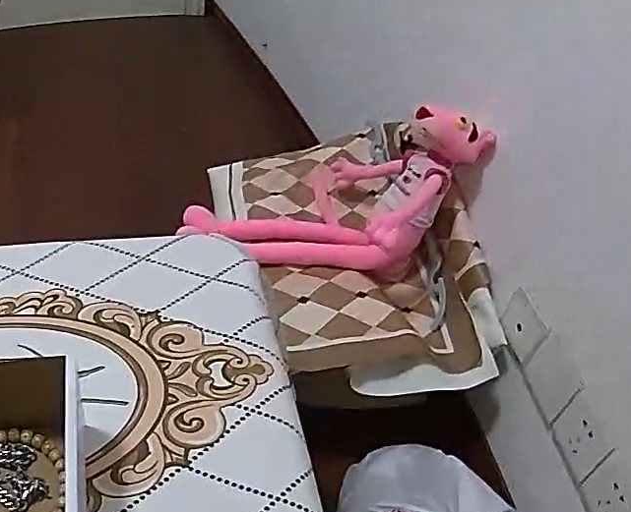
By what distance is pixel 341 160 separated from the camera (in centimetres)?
98.9

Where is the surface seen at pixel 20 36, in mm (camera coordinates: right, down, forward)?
(-1086, -912, 2084)

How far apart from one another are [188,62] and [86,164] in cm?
74.1

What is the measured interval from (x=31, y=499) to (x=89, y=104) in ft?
5.089

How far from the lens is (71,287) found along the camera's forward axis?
461 millimetres

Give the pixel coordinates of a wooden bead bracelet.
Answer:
(13, 476)

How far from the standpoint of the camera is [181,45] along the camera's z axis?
2.116 m

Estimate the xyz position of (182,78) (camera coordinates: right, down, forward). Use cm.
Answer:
(-40.0, -58.5, 188.4)

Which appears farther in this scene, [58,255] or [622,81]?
[622,81]

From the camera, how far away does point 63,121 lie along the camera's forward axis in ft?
5.144

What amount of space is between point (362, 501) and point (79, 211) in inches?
34.83

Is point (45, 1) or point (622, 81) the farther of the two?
point (45, 1)

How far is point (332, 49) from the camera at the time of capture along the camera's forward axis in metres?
1.337

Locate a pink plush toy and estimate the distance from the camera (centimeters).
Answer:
(352, 205), 99.0 centimeters

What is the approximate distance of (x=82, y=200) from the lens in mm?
1291

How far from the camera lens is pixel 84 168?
138.9cm

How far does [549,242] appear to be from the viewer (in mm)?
739

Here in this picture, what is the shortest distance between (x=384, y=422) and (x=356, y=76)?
706mm

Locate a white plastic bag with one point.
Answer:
(431, 510)

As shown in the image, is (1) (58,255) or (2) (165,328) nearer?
(2) (165,328)
